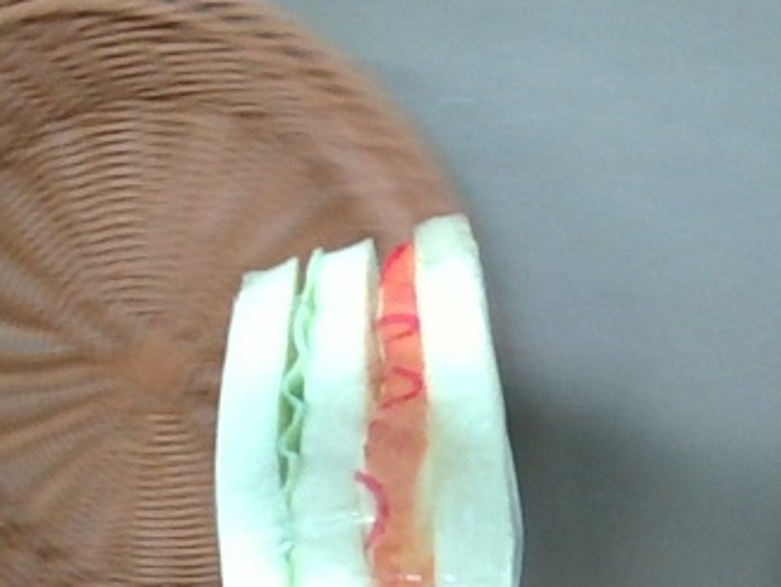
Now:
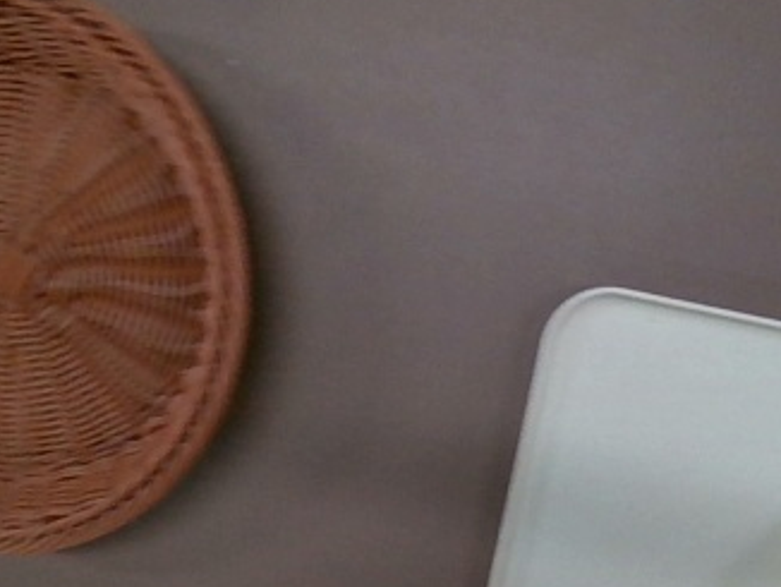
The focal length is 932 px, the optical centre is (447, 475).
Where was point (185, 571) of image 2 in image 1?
out of view
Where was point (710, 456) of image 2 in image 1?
out of view
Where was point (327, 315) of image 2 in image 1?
[562, 425]
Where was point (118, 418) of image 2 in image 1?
hidden
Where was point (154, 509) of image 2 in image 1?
out of view
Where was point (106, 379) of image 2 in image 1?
hidden
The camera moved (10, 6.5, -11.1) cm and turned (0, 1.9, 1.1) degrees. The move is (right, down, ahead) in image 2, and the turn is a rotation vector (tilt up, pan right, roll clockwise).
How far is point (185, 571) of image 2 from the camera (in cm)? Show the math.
In image 1: out of view, so can't triangulate
Estimated depth ≈ 54.7 cm
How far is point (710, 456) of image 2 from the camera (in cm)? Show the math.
In image 1: out of view, so can't triangulate
Estimated depth ≈ 49.2 cm
